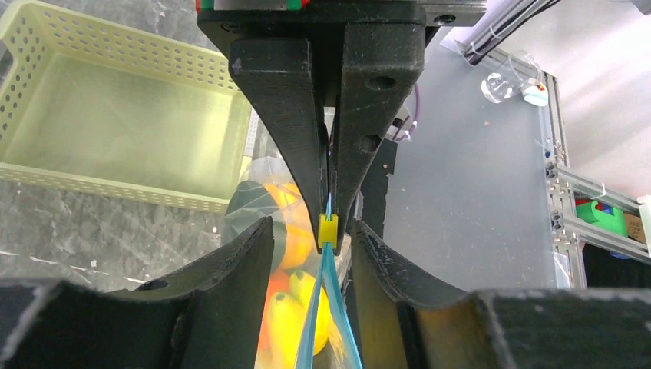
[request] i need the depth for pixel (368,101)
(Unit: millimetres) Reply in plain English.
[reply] Estimated at 101 millimetres.
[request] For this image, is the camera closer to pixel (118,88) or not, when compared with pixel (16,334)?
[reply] no
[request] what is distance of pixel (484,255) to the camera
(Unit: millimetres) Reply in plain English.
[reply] 596 millimetres from the camera.
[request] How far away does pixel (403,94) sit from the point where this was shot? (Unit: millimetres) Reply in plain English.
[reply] That's 98 millimetres.
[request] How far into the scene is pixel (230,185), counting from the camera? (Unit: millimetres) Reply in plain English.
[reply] Close to 477 millimetres.
